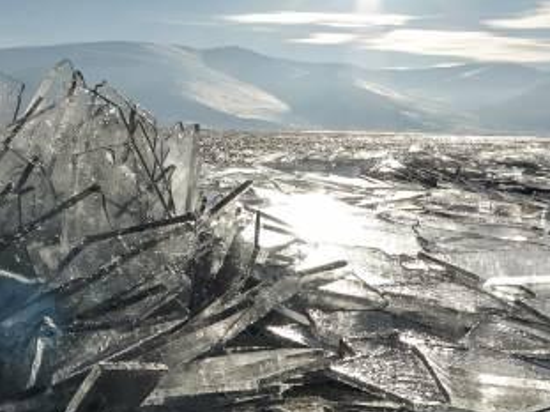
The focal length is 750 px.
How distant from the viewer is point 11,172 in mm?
1977

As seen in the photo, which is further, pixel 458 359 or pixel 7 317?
pixel 458 359

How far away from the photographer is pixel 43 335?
1.38 metres

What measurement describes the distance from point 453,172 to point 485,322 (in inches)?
228

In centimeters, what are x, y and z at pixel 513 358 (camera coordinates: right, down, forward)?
(56, 36, 191)

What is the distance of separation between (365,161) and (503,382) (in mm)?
6868

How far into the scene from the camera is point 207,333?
1653mm

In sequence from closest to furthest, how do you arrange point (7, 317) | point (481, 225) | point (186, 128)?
point (7, 317)
point (186, 128)
point (481, 225)

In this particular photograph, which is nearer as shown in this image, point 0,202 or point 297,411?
point 297,411

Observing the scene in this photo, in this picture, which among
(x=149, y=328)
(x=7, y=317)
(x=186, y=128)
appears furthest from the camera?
(x=186, y=128)

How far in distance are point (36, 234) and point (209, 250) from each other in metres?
0.63

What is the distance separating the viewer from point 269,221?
357cm

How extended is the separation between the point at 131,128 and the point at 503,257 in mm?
1680

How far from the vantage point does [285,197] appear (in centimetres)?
491

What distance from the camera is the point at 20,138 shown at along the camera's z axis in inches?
83.9

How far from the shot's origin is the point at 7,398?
1.22m

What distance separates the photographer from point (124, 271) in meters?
1.82

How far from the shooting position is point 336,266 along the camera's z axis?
256cm

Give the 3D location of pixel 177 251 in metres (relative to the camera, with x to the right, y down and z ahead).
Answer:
(-0.27, 0.13, 2.06)

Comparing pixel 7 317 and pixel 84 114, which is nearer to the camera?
pixel 7 317

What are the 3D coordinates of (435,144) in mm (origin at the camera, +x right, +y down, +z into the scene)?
(3202, -1278, 15629)

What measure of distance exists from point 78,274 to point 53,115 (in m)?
0.65

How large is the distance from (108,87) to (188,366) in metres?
1.54
